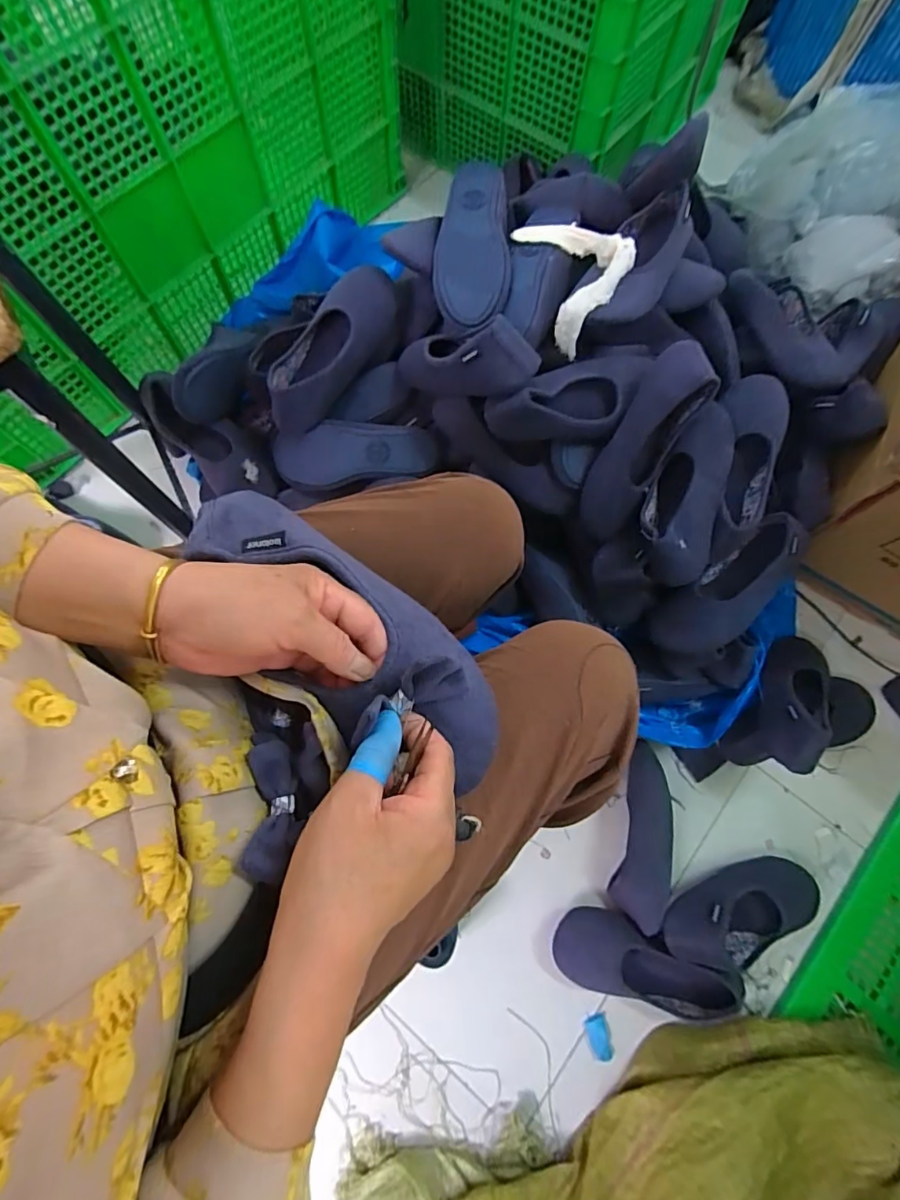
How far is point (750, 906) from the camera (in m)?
0.667
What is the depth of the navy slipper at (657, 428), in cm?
67.0
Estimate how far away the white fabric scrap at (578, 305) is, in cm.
68.0
